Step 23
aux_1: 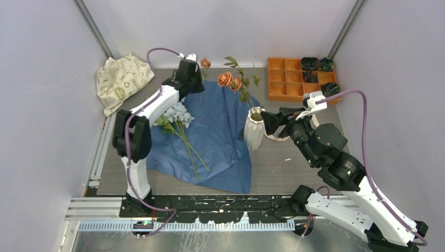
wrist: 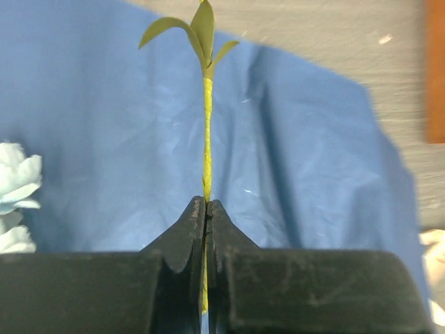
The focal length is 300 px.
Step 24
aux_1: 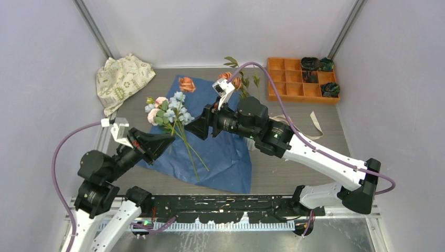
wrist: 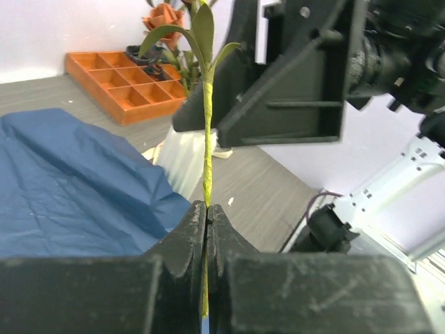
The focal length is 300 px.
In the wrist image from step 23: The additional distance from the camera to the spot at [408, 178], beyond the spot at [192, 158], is 0.087 metres.
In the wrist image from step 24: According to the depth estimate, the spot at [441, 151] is 0.475 metres from the camera.
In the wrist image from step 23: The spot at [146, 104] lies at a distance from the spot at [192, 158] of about 0.064 metres.
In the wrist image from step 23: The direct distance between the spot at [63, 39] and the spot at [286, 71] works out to 0.200 metres.
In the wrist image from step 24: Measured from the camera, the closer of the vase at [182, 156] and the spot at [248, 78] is the spot at [248, 78].
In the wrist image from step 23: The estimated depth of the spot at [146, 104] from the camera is 0.269 metres.
